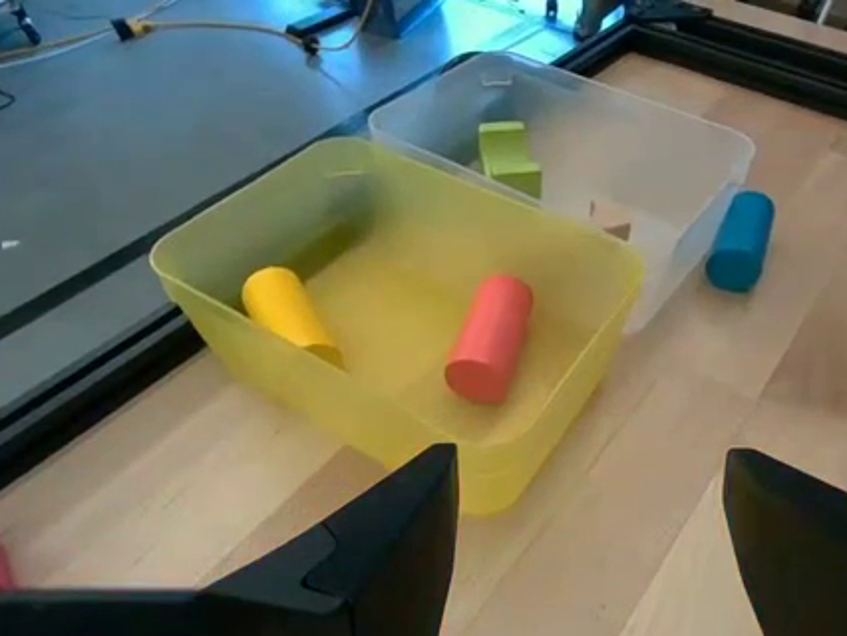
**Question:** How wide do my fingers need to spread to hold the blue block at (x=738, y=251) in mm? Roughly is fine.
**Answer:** 27 mm.

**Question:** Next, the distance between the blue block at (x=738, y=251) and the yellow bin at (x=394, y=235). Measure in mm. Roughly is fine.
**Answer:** 189 mm.

